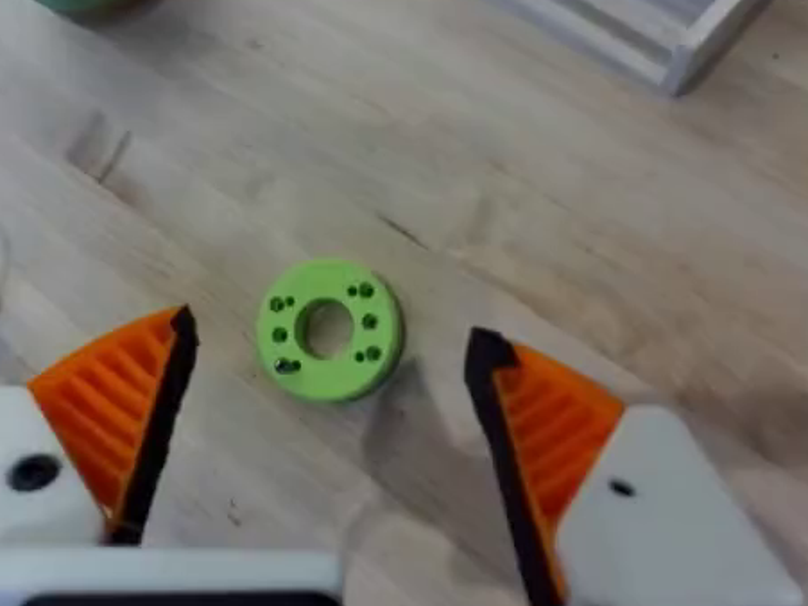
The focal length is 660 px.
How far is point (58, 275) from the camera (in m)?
0.481
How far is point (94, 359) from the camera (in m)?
0.178
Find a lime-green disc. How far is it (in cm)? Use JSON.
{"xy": [335, 379], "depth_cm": 38.8}
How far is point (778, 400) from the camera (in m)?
0.338
